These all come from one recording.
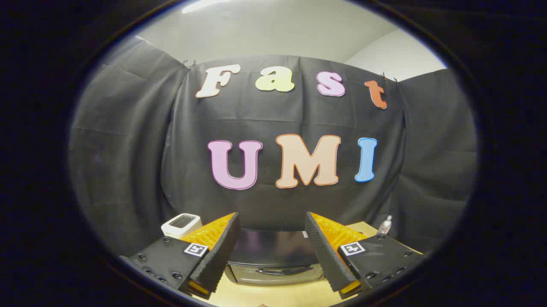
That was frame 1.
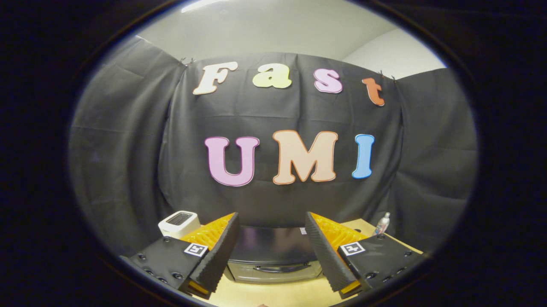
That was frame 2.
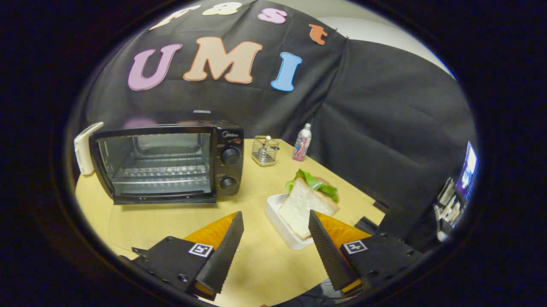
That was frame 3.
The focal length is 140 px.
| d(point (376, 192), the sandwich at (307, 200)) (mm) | 764 |
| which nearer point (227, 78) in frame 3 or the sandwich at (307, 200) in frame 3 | sandwich at (307, 200) in frame 3 |
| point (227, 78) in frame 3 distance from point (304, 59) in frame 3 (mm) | 513 |
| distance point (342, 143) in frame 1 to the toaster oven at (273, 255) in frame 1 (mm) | 727 |
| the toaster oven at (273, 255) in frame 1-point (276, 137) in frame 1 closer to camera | toaster oven at (273, 255) in frame 1 |
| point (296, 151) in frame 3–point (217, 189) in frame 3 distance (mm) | 445 |
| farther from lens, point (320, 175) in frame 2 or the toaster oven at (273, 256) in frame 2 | point (320, 175) in frame 2 |
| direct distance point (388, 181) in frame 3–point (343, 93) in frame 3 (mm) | 717 |
